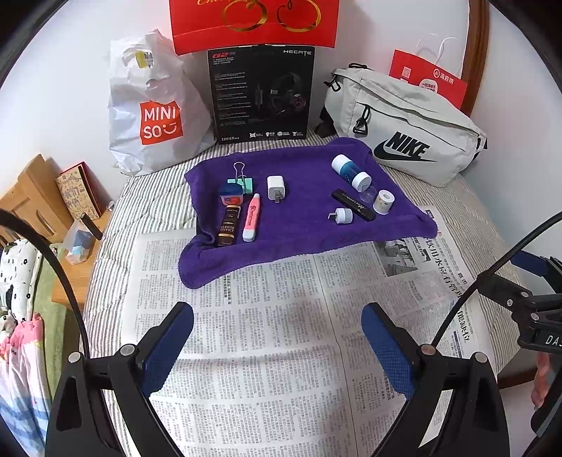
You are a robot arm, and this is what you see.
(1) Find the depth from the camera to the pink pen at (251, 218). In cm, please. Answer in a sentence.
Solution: The range from the camera to the pink pen at (251, 218) is 30.7 centimetres.
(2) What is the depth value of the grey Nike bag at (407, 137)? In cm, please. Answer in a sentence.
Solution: Seen from the camera, the grey Nike bag at (407, 137) lies at a depth of 34.5 centimetres.
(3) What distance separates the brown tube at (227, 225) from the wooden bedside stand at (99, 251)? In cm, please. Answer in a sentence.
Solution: The distance of the brown tube at (227, 225) from the wooden bedside stand at (99, 251) is about 25.7 centimetres.
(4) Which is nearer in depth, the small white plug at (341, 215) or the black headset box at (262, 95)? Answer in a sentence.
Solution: Between the small white plug at (341, 215) and the black headset box at (262, 95), the one that comes first in depth is the small white plug.
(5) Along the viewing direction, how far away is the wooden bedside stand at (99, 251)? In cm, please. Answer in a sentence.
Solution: In this image, the depth of the wooden bedside stand at (99, 251) is roughly 29.4 centimetres.
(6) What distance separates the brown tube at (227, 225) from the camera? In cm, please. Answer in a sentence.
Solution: By my estimate, the brown tube at (227, 225) is 30.2 centimetres from the camera.
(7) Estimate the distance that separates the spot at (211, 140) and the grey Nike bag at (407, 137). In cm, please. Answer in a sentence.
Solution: The spot at (211, 140) and the grey Nike bag at (407, 137) are 43.1 centimetres apart.
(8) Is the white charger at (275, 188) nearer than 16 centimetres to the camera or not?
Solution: No.
